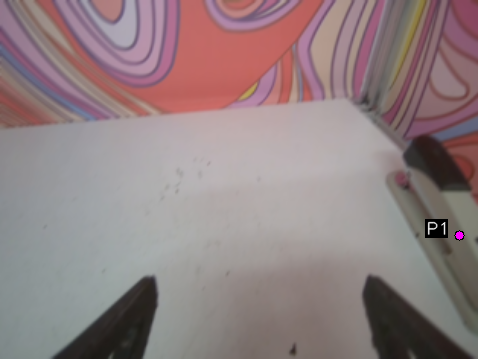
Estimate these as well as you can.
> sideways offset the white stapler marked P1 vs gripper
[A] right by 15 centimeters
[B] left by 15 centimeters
[A]
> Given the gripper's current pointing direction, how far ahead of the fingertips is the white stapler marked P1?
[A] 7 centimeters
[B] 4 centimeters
[A]
